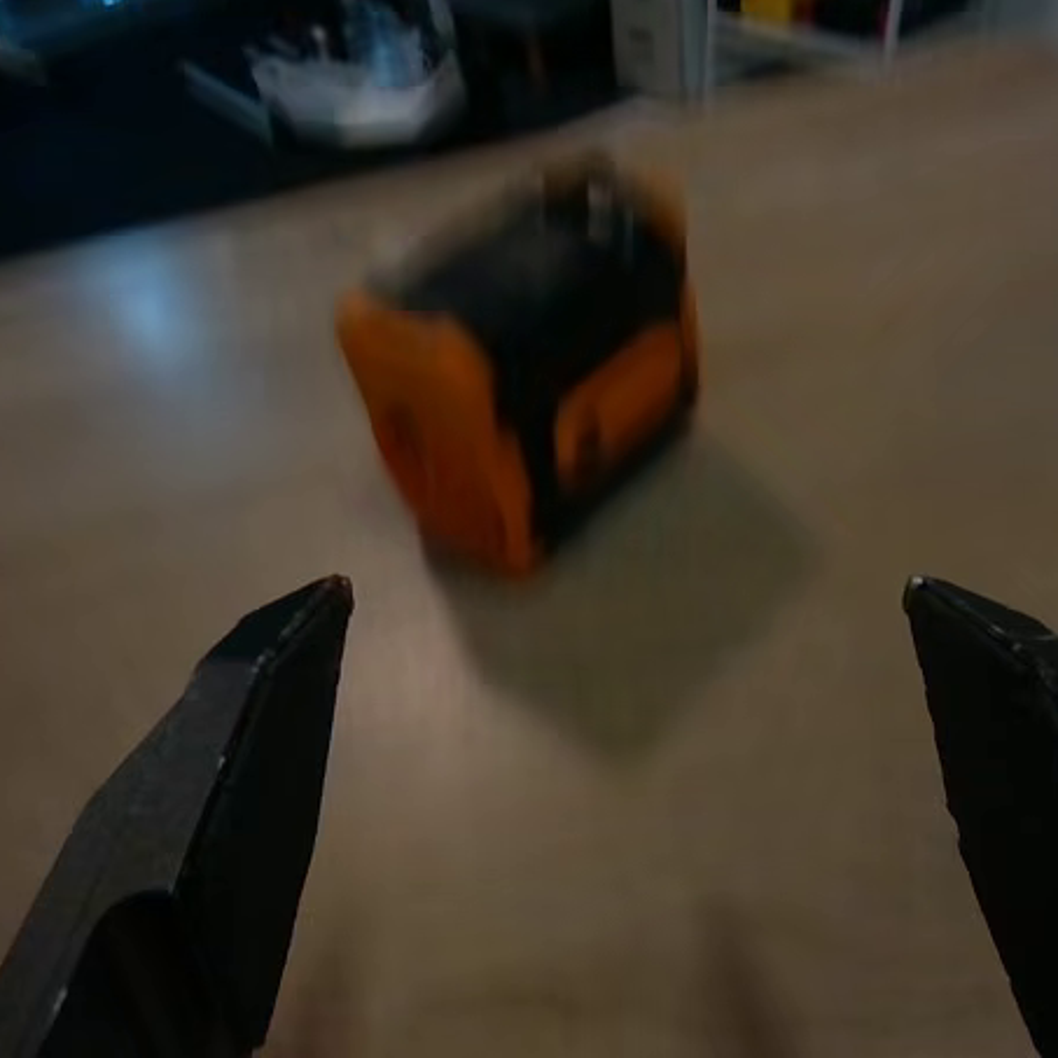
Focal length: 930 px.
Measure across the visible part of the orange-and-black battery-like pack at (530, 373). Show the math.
Physical size ≈ 9.6 cm
Edge pixels: (385, 461), (689, 278)
Size in the image = √((689 − 385)² + (461 − 278)²) = 355 px
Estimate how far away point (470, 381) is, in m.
0.21
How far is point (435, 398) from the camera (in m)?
0.22
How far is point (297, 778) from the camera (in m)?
0.09
